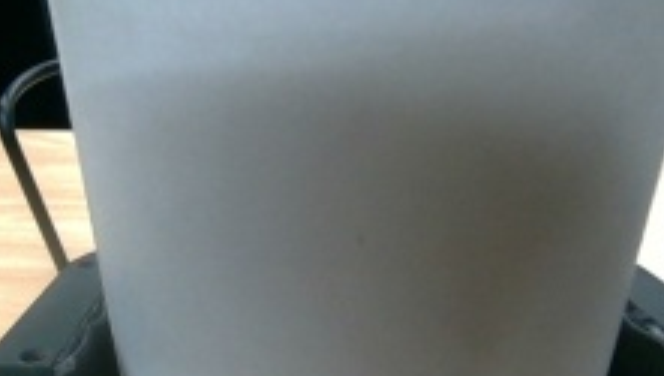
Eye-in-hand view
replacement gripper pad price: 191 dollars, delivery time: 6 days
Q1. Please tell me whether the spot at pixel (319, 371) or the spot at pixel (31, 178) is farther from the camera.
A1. spot at pixel (31, 178)

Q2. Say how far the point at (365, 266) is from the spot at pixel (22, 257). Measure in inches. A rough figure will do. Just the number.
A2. 16

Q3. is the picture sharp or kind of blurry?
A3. soft and blurry

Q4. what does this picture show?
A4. a plain grey, slightly tapered surface fills most of the view close up, with dark gripper parts at the lower corners and bits of a light wood surface and a curved dark bar behind it.

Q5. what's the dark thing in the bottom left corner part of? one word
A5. gripper

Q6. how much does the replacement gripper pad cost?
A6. the replacement gripper pad costs 191 dollars.

